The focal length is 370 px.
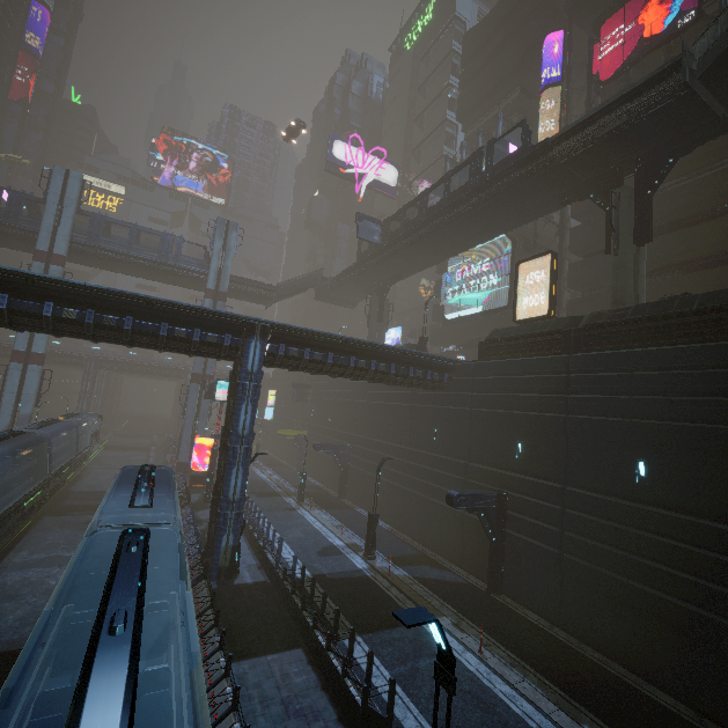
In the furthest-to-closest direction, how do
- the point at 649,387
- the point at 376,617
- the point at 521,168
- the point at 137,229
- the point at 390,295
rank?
the point at 390,295 → the point at 137,229 → the point at 521,168 → the point at 376,617 → the point at 649,387

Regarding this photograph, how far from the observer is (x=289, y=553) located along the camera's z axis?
67.6ft

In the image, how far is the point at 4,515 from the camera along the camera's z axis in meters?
16.7

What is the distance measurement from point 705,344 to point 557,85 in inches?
1268

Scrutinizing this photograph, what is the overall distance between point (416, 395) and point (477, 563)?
11.2 metres

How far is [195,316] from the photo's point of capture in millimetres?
16628

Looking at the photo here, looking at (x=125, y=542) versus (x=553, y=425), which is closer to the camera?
(x=125, y=542)

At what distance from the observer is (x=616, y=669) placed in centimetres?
1357

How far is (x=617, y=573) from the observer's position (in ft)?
47.4

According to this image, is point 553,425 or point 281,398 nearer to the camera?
point 553,425

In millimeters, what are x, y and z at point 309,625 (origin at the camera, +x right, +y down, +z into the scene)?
(-1918, 9182, 13016)

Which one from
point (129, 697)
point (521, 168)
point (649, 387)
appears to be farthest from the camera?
point (521, 168)

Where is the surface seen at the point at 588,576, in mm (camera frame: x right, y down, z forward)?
(9137, 8669, 15151)

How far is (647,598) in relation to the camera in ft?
43.8

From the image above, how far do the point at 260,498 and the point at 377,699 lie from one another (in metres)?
22.4

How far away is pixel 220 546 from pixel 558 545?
1513cm

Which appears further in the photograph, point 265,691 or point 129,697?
point 265,691

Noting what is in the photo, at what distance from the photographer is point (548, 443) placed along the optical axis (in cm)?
1779

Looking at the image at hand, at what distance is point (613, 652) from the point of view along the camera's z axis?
46.5ft

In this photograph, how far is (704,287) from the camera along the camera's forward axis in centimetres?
2196

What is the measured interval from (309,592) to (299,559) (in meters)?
3.48

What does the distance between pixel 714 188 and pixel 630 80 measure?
34.8 ft

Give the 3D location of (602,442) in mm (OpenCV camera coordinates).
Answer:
(10030, 3308, 15653)
